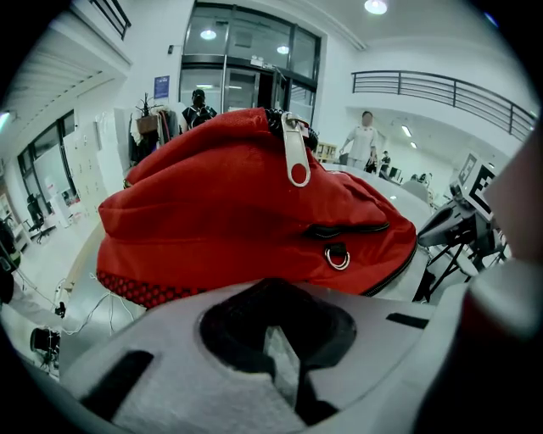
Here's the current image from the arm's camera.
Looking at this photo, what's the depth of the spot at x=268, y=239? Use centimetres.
11.2

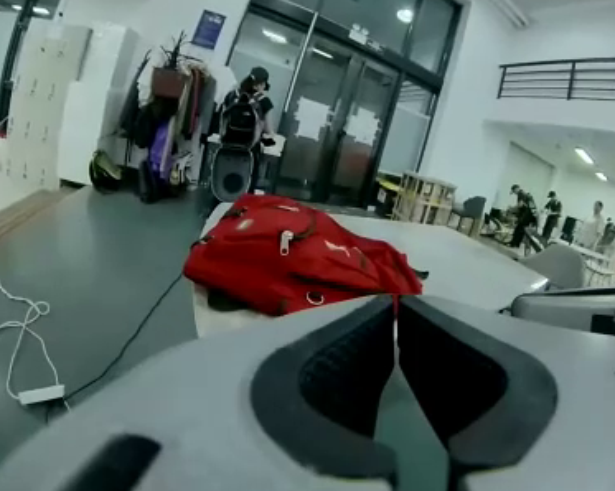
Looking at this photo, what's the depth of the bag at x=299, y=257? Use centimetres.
45.9

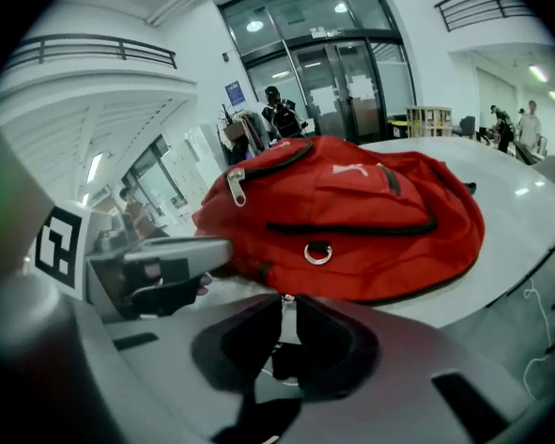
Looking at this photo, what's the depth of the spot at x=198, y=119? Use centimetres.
243.0

